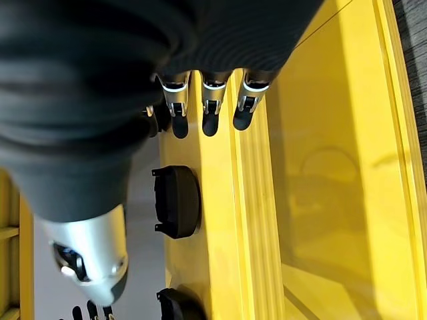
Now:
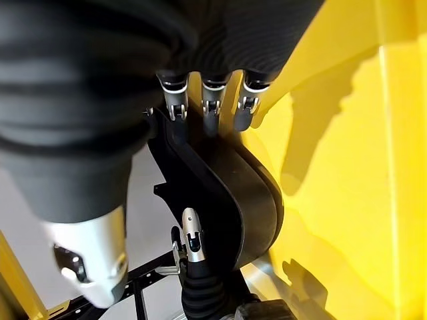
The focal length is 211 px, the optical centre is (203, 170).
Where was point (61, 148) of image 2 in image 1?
on the gripper
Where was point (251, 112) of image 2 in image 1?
on the gripper
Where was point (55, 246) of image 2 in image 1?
on the gripper
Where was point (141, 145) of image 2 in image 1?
on the gripper
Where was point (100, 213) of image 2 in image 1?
on the gripper
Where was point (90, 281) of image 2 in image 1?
on the gripper
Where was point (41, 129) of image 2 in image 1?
on the gripper
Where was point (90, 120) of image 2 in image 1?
on the gripper
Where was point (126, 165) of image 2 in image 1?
on the gripper
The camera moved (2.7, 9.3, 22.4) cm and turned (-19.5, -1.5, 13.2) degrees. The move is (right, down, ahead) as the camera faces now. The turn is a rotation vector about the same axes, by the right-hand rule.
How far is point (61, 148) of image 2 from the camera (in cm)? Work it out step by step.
Match in image 1: it moves with the camera, so can't triangulate
Depth ≈ 4.8 cm
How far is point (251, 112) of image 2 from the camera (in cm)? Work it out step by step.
Match in image 1: it moves with the camera, so can't triangulate
Depth ≈ 13.8 cm
